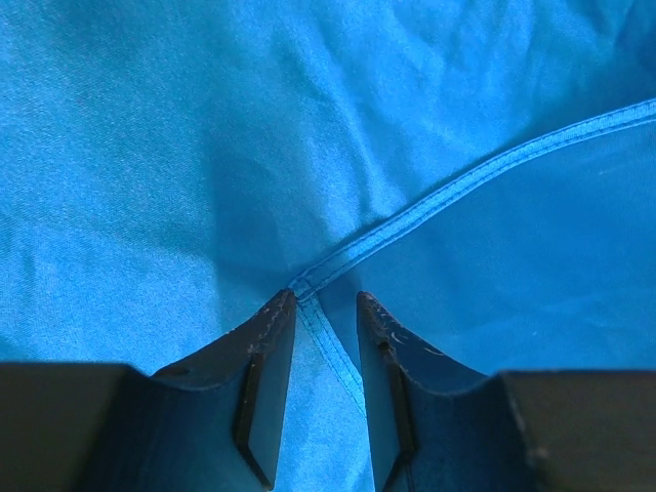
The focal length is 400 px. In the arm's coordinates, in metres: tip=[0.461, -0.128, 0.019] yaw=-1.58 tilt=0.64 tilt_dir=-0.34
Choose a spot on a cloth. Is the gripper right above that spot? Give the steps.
Cloth: pixel (445, 158)
Spot straight below the gripper: (322, 298)
Gap right in the picture ≈ 0.046 m
Gap up in the picture ≈ 0.052 m
Picture right, in the arm's axes = (cos(yaw), sin(yaw)) = (cos(-1.58), sin(-1.58)) = (-0.009, -1.000)
Picture up, in the arm's axes = (-sin(yaw), cos(yaw)) = (1.000, -0.009)
Move = gap right × picture right + gap up × picture up = 0.046 × (-0.009, -1.000) + 0.052 × (1.000, -0.009) = (0.052, -0.046) m
Target = tip + move = (0.461, -0.128) + (0.052, -0.046) = (0.513, -0.174) m
Distance to move = √(0.052² + (-0.046)²) = 0.069 m
Lined up (within 0.02 m)? 0.069 ≥ 0.02, so no
